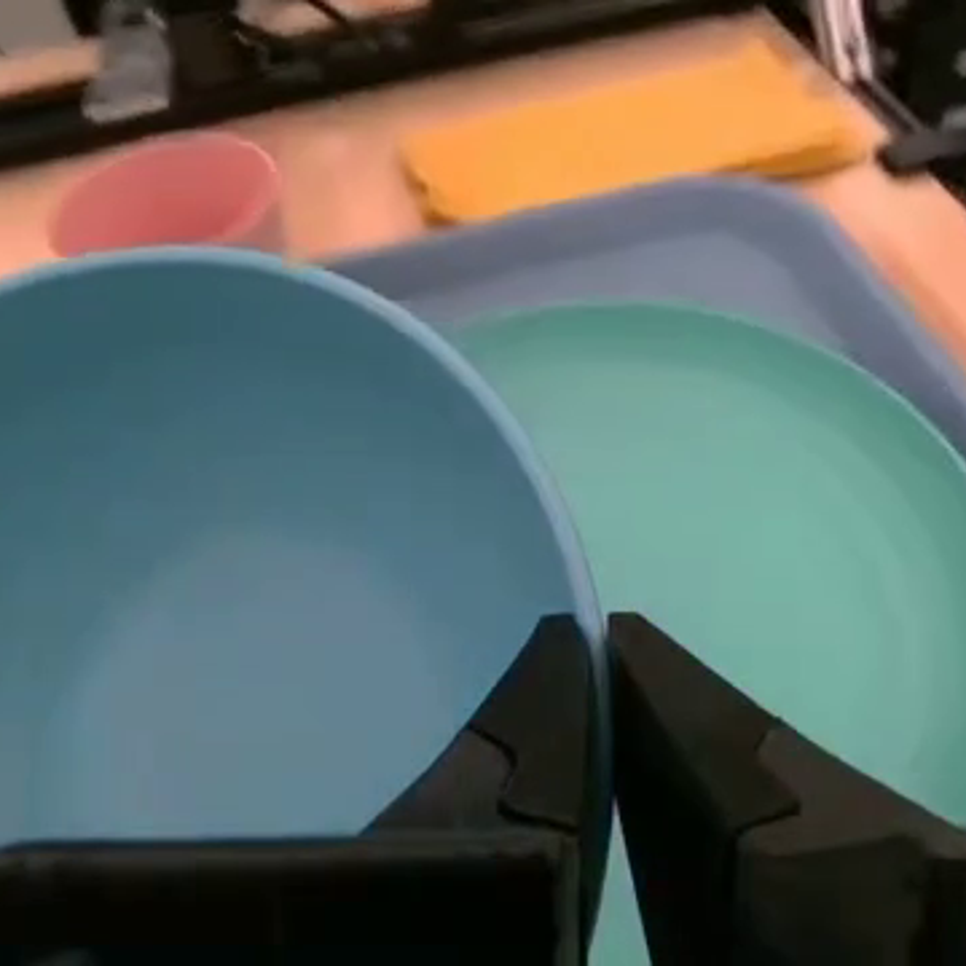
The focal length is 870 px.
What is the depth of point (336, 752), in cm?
14.7
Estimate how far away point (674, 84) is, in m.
0.518
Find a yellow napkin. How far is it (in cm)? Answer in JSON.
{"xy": [725, 116], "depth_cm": 49.0}
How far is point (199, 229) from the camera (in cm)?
34.0
